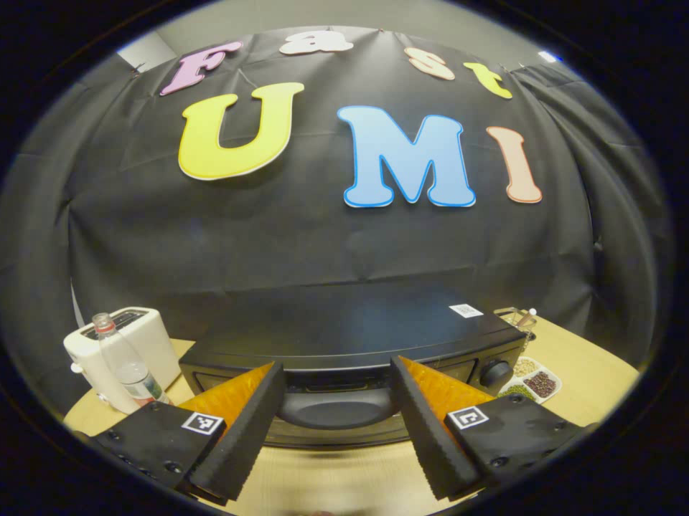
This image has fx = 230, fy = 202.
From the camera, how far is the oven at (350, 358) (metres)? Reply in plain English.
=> Looking through the camera, the oven at (350, 358) is about 0.173 meters away.
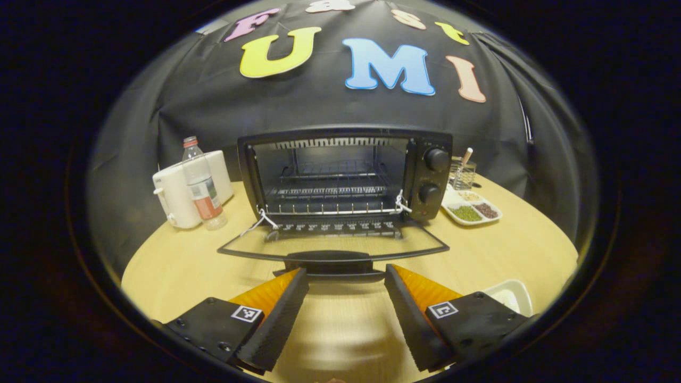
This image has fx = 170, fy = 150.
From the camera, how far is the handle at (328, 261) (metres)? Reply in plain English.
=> Looking through the camera, the handle at (328, 261) is about 0.149 meters away.
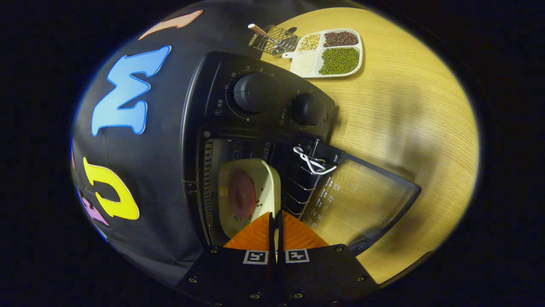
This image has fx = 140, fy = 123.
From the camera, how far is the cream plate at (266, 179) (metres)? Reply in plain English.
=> Looking through the camera, the cream plate at (266, 179) is about 0.141 meters away.
